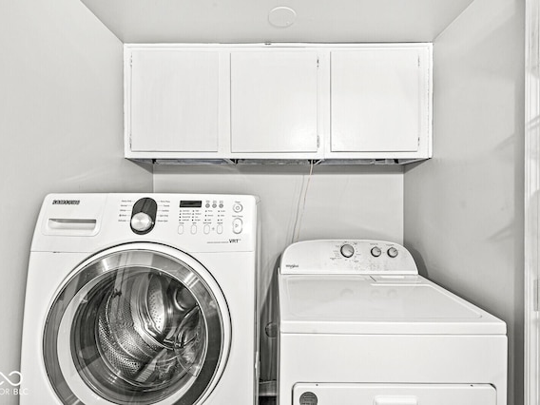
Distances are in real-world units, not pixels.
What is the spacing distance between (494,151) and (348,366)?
0.96m

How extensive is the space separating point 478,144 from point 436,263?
2.26 ft

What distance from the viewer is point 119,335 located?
1313 mm

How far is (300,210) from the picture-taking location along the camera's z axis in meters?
2.36

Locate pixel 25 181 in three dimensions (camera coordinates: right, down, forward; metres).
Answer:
(-0.85, -0.07, 1.28)

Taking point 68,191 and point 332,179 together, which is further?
point 332,179

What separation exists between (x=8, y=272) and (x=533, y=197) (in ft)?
5.62

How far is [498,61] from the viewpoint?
1349mm

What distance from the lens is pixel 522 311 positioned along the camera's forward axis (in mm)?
1207

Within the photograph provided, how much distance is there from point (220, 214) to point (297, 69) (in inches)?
41.6

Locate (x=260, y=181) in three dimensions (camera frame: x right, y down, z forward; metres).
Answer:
(-0.06, -0.14, 2.36)

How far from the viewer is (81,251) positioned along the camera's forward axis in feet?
4.13

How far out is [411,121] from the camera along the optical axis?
6.40ft

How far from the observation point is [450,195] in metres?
1.74

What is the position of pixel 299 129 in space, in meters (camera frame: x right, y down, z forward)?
(0.16, -0.39, 1.97)

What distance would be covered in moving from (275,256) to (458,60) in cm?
147

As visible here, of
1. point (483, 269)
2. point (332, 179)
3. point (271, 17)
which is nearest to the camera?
point (483, 269)

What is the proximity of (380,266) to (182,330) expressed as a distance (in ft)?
3.71

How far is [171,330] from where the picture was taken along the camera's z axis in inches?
52.6

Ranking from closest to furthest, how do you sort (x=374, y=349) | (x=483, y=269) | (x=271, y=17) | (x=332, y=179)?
(x=374, y=349), (x=483, y=269), (x=271, y=17), (x=332, y=179)

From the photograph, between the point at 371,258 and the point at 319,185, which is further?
the point at 319,185

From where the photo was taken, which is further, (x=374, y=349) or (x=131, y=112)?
(x=131, y=112)

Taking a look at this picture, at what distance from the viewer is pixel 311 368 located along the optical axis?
3.71 feet
